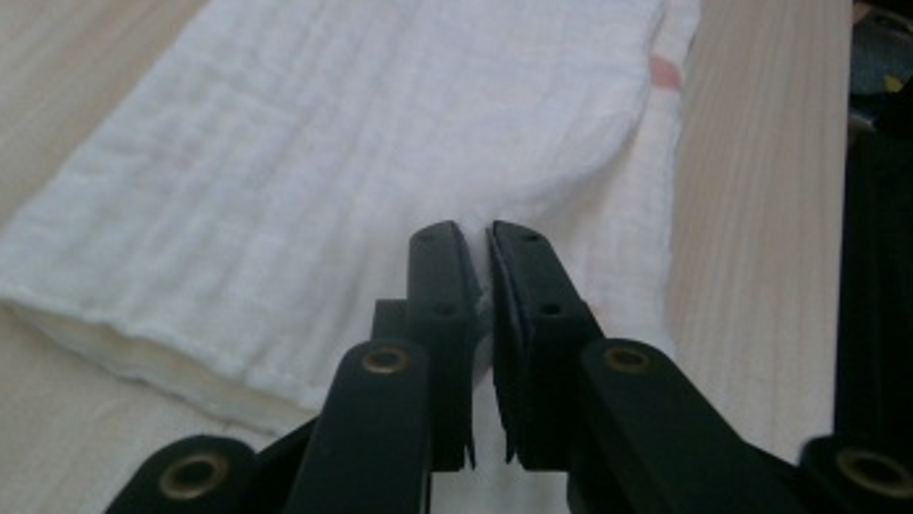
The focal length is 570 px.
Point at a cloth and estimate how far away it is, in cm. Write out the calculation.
Position in the image: (397, 85)
Edge pixels: (56, 175), (670, 175)
Size in the image = 670 − 56 = 614 px
Actual size ≈ 16.1 cm
Depth = focal length × actual size / size in the image = 570 × 16.1 / 614 = 14.9 cm
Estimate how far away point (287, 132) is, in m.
0.145
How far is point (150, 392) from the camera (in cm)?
11.7
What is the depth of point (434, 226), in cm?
10.0
